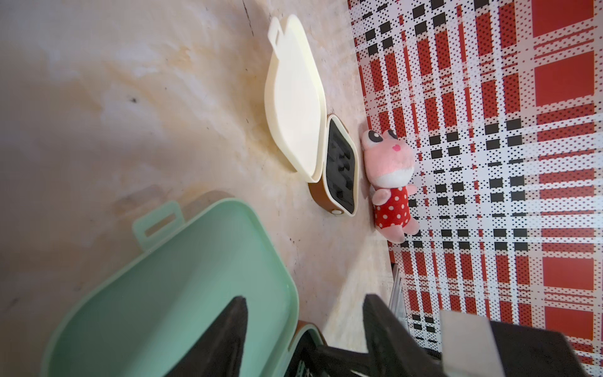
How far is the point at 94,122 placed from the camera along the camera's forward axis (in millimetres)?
86

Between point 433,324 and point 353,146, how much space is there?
587 mm

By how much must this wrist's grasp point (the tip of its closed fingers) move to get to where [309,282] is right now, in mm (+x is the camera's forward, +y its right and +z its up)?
(114, 6, -38)

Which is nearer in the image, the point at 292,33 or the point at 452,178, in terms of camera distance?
the point at 292,33

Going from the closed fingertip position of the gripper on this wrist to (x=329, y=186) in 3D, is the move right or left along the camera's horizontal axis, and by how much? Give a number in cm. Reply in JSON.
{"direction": "right", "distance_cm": 3.1}

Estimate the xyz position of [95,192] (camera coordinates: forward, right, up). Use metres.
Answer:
(0.084, -0.083, -0.002)

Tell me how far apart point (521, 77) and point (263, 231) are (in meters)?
0.546

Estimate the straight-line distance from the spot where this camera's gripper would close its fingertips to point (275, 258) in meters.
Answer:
0.075

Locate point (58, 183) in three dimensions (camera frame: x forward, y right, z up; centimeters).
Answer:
(7.6, -8.9, 0.1)

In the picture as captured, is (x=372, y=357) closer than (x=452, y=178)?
Yes

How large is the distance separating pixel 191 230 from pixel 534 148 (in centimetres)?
59.7

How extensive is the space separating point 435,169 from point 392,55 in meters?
0.267

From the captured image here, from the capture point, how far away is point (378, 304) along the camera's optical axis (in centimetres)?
8.4

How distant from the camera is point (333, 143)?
0.264 meters

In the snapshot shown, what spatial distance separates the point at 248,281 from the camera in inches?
5.66

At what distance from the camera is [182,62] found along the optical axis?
0.395ft

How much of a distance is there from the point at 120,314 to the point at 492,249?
0.654m

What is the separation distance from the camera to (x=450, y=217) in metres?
0.511

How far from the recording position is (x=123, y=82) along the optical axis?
3.77 inches

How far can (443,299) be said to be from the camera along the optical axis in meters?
0.567

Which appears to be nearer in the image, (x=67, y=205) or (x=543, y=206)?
(x=67, y=205)

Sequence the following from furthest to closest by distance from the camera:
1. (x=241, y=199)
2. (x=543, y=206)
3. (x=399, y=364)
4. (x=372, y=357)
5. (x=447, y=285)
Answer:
(x=447, y=285)
(x=543, y=206)
(x=241, y=199)
(x=372, y=357)
(x=399, y=364)

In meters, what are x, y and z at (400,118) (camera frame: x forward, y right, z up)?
(0.507, 0.233, 0.152)

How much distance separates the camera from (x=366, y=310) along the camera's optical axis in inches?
3.66

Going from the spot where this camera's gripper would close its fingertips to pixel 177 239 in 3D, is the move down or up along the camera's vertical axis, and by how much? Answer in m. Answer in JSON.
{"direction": "up", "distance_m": 0.025}

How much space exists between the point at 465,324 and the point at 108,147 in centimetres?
17.8

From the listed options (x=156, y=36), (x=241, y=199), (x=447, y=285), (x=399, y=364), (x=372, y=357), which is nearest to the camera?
(x=399, y=364)
